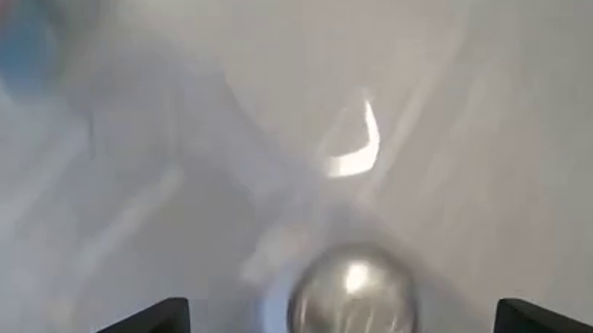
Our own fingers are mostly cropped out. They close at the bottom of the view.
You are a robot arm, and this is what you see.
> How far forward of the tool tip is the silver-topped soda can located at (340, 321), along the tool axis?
About 170 millimeters.
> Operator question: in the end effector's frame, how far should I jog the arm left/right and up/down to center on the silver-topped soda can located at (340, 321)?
Right by 11 millimeters, then down by 97 millimeters.
